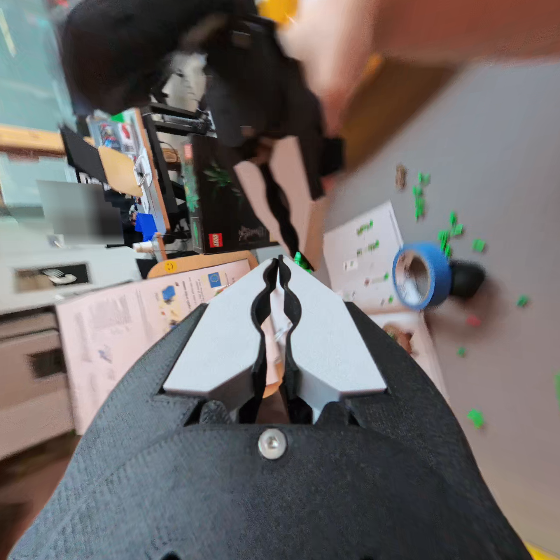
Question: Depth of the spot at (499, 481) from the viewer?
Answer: 35.2 cm.

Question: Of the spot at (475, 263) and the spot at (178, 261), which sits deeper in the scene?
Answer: The spot at (178, 261).

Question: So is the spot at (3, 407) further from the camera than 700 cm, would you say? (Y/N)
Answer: N.

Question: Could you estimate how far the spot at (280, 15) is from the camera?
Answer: 42.2 cm.

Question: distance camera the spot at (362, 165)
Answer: 43.3 cm.

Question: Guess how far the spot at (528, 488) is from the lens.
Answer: 32.7 cm.

